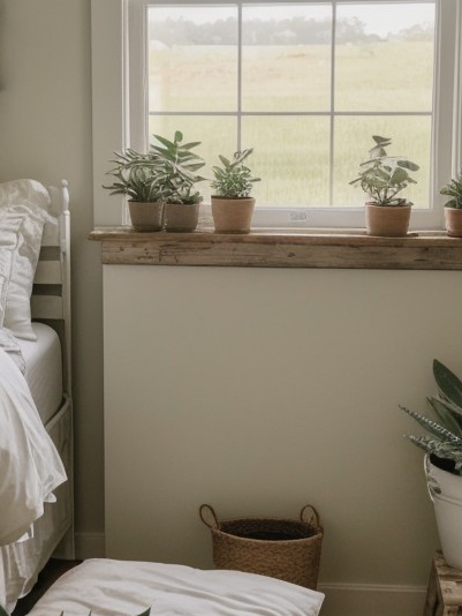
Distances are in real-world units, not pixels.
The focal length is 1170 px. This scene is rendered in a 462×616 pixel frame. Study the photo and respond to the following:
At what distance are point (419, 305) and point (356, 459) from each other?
47 centimetres

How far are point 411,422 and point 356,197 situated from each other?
706mm

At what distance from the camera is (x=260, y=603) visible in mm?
2573

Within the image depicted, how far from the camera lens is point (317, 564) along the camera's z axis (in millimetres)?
3173

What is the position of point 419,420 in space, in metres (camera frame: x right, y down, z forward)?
(0.49, 0.29, 3.06)

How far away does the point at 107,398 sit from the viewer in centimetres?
337

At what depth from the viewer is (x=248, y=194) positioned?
3.39 m

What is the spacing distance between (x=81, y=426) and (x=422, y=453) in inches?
42.1

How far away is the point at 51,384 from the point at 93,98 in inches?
33.9

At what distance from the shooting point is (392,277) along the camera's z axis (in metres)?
3.25

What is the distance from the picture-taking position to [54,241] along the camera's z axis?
349 centimetres

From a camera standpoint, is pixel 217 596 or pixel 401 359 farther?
pixel 401 359

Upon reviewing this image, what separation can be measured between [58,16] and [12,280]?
837mm

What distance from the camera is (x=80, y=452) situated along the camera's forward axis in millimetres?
3653

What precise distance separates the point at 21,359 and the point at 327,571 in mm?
1081

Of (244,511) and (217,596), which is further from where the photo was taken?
(244,511)

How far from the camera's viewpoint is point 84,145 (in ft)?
11.7

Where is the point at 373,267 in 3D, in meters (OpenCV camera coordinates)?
(0.39, -0.11, 3.24)

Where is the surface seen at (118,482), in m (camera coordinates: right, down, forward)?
(-0.33, 0.51, 3.39)

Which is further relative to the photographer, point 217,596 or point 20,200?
point 20,200

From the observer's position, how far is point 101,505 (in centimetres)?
366
